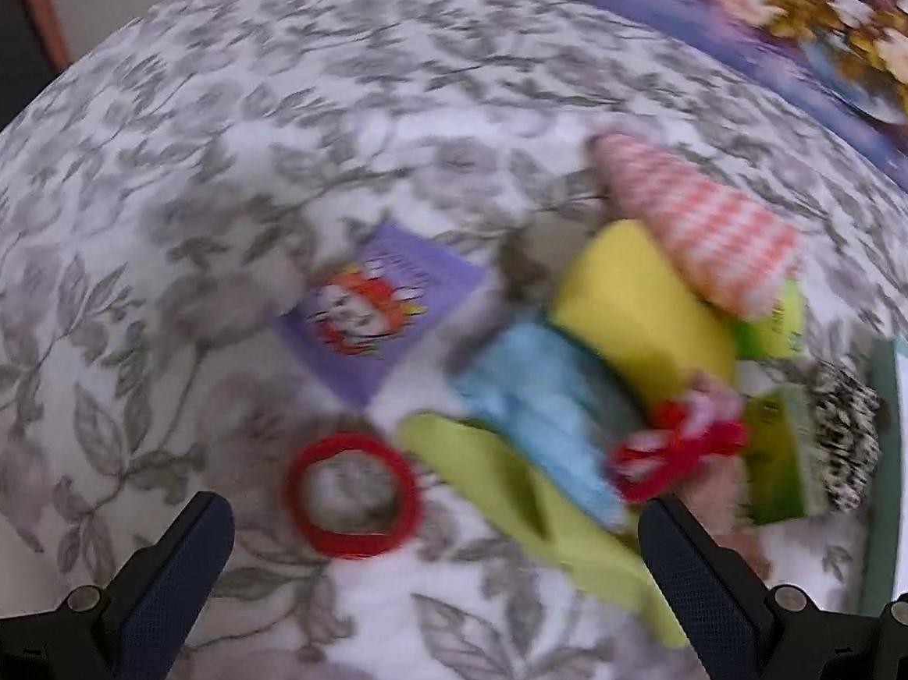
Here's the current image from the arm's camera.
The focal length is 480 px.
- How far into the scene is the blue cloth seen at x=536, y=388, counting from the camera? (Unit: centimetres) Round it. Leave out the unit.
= 20
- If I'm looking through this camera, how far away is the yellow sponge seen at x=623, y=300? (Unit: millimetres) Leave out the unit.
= 179
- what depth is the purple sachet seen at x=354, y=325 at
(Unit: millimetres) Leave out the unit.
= 198
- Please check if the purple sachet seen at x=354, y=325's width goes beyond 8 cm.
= Nope.
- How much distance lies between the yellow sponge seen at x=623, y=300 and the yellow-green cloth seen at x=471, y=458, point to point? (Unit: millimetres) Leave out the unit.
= 91
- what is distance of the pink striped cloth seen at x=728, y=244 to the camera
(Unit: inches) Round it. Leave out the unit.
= 8
